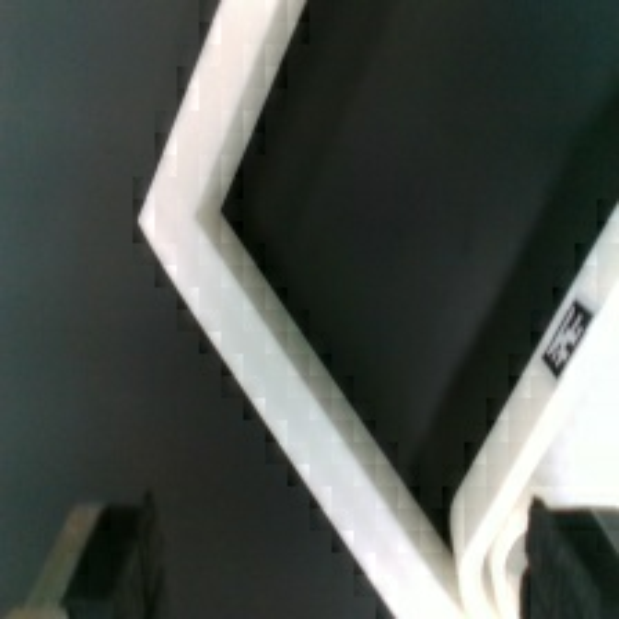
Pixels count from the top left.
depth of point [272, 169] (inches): 9
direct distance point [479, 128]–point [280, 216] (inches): 4
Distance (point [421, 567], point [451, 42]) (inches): 5
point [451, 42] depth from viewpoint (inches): 8
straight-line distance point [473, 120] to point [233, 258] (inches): 5
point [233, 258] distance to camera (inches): 8
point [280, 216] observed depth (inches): 9
